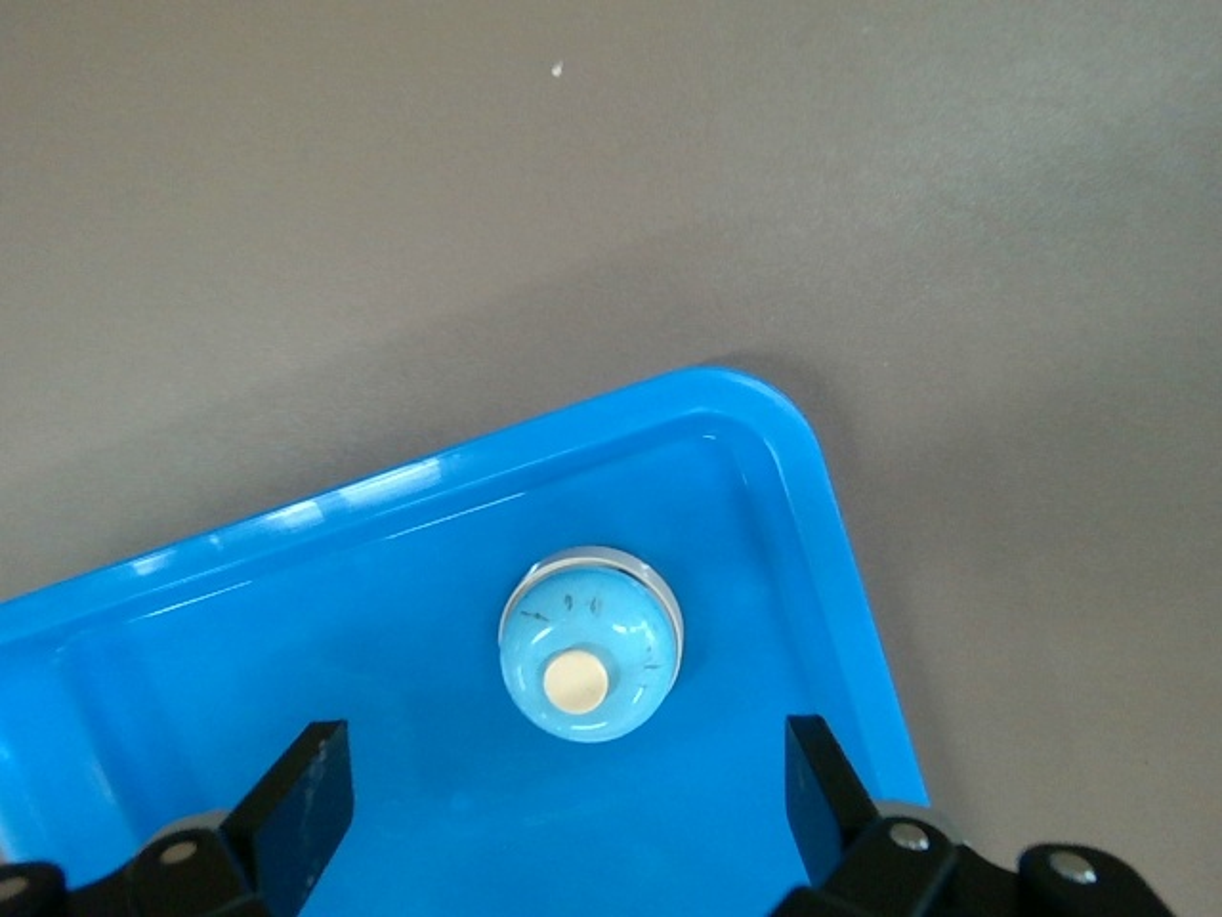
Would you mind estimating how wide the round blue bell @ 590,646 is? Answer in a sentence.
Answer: I'd say 2.4 inches.
